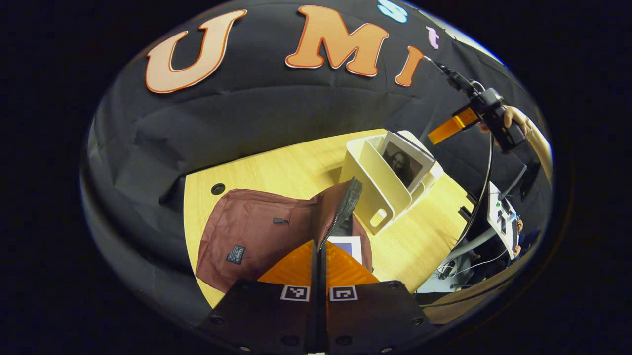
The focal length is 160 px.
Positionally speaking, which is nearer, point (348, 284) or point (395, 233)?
point (348, 284)

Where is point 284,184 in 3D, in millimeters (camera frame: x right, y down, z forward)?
(-111, 20, 552)

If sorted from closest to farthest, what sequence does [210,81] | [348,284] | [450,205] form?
[348,284]
[210,81]
[450,205]

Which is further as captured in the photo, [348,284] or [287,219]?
[287,219]

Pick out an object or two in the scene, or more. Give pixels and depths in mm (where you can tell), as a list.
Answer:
- white bookshelf (371, 187): 387 mm
- maroon schoolbag (252, 234)
- screen (525, 183)

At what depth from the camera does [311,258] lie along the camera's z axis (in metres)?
0.104

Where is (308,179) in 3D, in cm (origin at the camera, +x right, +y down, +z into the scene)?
(-2.8, 0.0, 57.8)

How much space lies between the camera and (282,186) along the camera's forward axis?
1.791 feet

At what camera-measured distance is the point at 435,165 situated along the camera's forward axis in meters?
0.468

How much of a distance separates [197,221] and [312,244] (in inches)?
18.64

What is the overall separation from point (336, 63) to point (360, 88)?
18.6 cm

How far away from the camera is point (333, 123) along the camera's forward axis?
26.68 inches

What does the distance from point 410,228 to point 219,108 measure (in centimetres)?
75.8

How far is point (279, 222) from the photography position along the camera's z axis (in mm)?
332

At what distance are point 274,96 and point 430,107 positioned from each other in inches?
46.36

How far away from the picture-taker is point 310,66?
0.373 metres

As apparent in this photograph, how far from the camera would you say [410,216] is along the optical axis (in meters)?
0.483

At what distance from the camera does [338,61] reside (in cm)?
38.1
